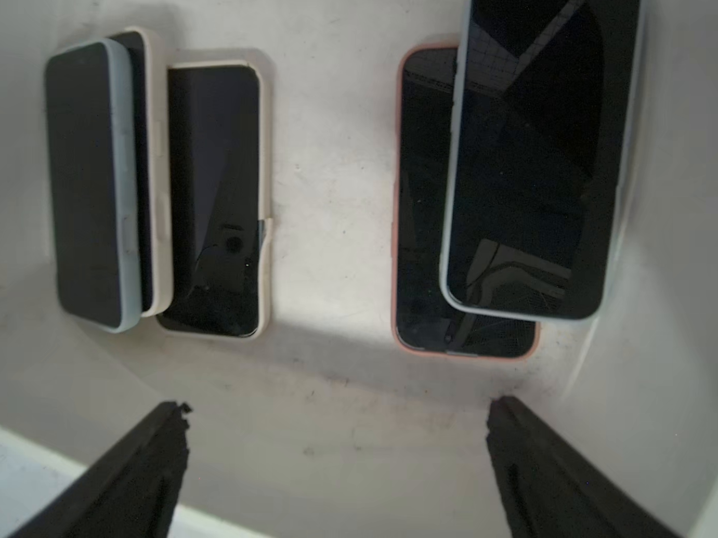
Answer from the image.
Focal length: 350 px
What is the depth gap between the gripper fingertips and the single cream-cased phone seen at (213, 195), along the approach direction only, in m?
Approx. 0.121 m
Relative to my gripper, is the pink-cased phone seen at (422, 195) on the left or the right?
Right
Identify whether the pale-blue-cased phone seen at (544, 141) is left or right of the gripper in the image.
Right
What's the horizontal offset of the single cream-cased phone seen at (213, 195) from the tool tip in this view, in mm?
Left: 70 mm
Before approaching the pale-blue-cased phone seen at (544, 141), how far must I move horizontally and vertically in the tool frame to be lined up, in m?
Right: 0.096 m; up: 0.046 m
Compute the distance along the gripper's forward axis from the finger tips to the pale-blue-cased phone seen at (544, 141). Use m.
Approx. 0.098 m
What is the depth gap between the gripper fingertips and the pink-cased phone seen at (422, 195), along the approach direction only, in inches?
Approx. 4.1 in
